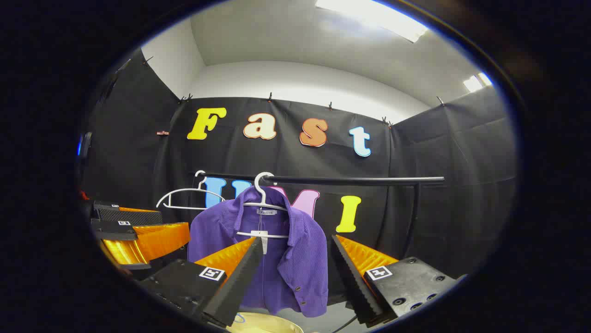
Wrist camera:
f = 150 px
greater camera distance (the spot at [231, 166], the spot at [347, 62]): spot at [347, 62]
the spot at [260, 69] z distance from camera (inches): 56.2
the spot at [301, 206] camera distance (inches): 33.9
depth at the spot at [333, 102] (inches): 46.3
the spot at [271, 238]/the spot at [192, 201] farther from lens: spot at [192, 201]
range the spot at [301, 206] to the spot at [192, 201] (inches): 27.9
